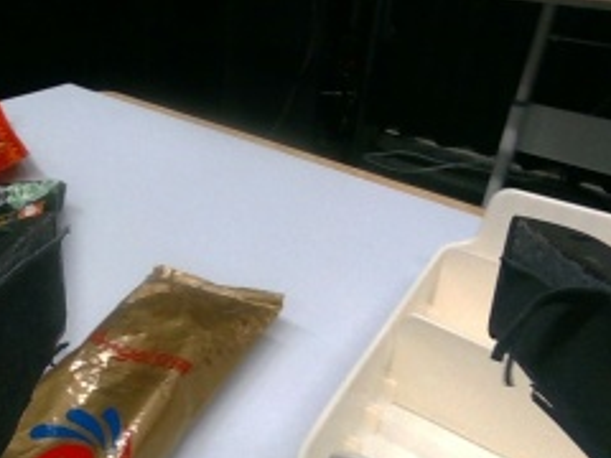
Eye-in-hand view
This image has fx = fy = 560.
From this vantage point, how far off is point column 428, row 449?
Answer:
It's 0.9 feet away.
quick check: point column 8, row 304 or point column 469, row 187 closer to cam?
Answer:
That's point column 8, row 304.
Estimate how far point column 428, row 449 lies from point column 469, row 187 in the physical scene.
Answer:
I'd say 6.2 feet.
